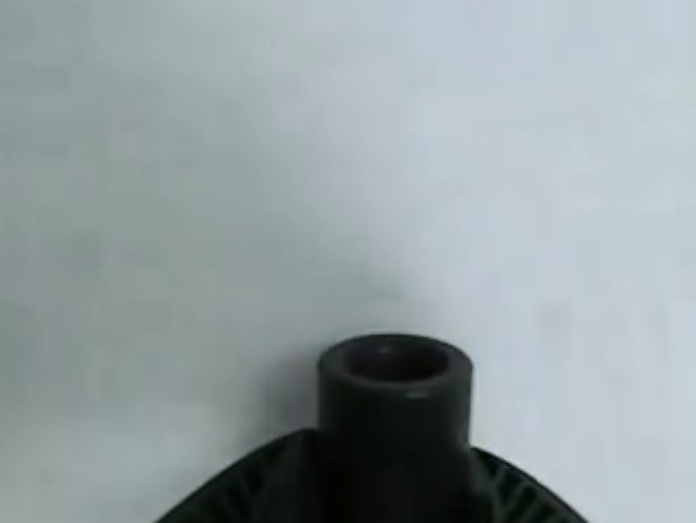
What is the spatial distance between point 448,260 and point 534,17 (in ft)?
0.103

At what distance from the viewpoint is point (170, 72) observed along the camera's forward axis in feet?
0.389

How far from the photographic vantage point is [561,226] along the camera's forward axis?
0.120 m

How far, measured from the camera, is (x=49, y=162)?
12.3cm

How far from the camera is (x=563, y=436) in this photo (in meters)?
0.127

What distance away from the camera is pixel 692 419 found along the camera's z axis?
0.410 ft

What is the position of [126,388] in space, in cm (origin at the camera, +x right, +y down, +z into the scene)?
(-3.0, 1.7, 13.0)

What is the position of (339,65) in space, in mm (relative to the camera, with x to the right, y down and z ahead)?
(-1, -24, 117)

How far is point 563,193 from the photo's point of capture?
0.118 m

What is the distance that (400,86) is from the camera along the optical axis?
11.7 cm

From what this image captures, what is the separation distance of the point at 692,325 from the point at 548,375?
0.020 m

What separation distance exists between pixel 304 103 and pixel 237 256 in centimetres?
2.1

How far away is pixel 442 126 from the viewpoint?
11.8 centimetres

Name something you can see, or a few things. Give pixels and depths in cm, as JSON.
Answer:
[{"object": "black sleeve", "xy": [393, 398], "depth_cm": 10.9}]
